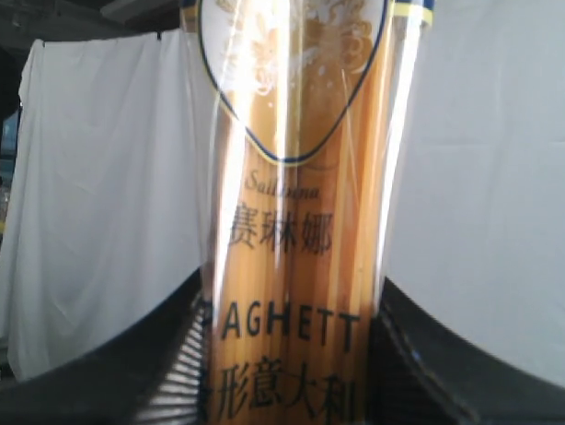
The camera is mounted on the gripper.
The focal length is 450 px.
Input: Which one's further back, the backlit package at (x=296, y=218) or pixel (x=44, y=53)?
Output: pixel (x=44, y=53)
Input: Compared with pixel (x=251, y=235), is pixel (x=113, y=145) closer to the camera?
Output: no
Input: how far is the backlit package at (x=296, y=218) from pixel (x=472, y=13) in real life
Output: 68 cm
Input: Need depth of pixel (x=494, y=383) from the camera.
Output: 6 cm
